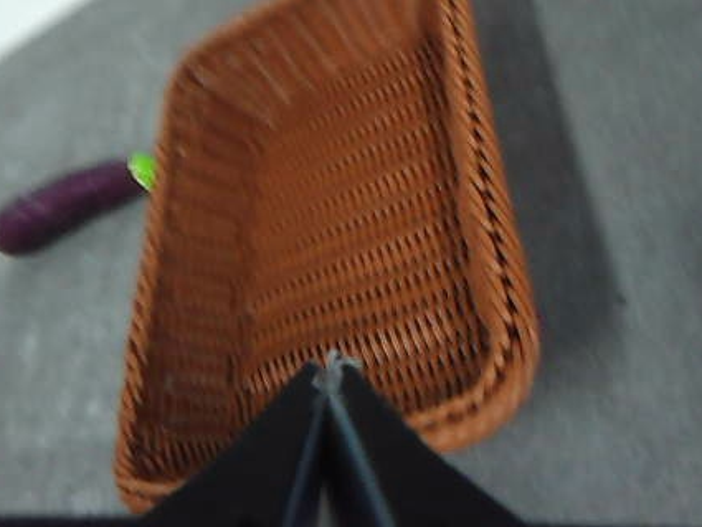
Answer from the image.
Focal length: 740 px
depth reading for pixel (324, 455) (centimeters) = 11
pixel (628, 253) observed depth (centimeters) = 31
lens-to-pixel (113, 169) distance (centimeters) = 51
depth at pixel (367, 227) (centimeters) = 38
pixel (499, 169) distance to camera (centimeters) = 29
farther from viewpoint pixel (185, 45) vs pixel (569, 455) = pixel (185, 45)
